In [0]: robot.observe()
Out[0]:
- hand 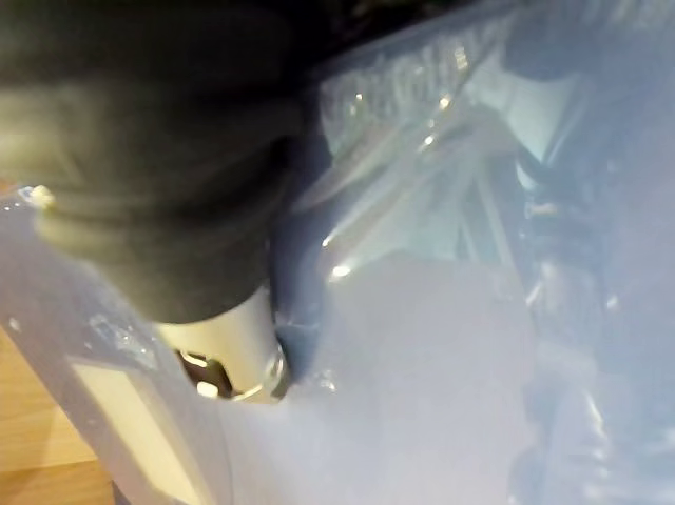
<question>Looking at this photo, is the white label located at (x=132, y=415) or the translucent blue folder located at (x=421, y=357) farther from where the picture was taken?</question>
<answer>white label</answer>
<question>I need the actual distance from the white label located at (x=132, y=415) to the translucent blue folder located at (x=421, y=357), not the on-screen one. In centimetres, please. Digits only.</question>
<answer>15.6</answer>
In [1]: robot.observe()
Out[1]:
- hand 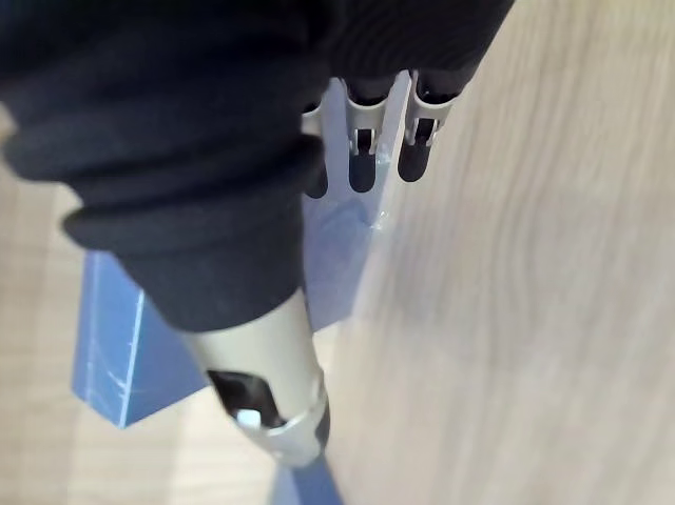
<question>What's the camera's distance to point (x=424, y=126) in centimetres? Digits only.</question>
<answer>12.4</answer>
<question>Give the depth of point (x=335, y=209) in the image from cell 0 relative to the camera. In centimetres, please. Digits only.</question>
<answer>8.1</answer>
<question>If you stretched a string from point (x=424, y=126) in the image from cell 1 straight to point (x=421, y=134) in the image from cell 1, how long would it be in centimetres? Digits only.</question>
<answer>0.4</answer>
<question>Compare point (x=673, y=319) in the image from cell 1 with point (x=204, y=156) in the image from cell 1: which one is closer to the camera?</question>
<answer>point (x=204, y=156) in the image from cell 1</answer>
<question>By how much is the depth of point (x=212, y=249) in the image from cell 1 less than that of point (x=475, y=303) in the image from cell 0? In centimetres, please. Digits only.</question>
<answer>3.2</answer>
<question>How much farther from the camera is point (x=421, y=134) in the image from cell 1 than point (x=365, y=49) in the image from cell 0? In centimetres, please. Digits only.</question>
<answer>7.1</answer>
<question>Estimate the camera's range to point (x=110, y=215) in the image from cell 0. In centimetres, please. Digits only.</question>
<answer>5.6</answer>
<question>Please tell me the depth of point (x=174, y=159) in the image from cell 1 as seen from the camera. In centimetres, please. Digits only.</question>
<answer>4.5</answer>
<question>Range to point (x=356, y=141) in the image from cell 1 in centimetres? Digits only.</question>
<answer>14.2</answer>
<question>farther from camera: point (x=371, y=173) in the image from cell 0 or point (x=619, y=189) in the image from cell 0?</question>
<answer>point (x=371, y=173) in the image from cell 0</answer>
